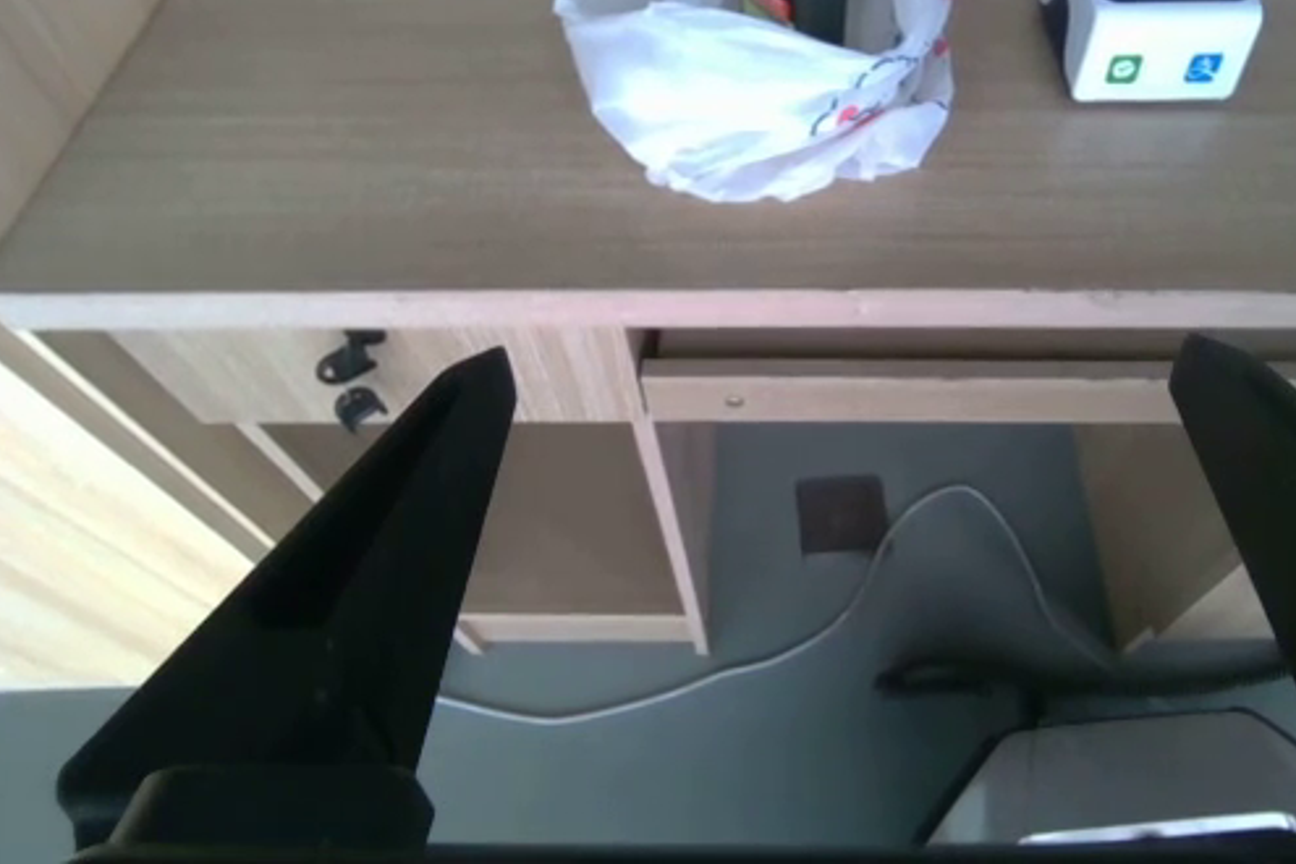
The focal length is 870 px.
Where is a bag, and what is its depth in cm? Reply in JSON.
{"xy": [755, 113], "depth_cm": 41.4}
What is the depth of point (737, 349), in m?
0.524
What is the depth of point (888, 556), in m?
1.085
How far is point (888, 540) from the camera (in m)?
1.096
